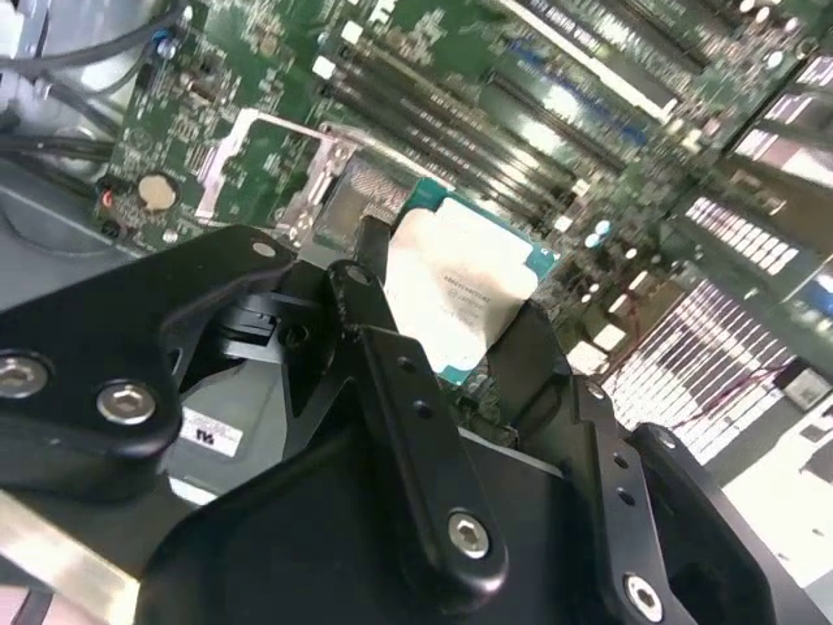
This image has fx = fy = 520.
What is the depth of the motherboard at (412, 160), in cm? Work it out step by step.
Physical size ≈ 30.9 cm
Edges: (112, 160), (717, 160)
Size in the image = 717 - 112 = 605 px
Depth = focal length * physical size / size in the image = 520 * 30.9 / 605 = 26.6 cm
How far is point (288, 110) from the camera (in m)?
0.274
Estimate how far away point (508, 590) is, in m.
0.065
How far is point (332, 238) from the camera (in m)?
0.306
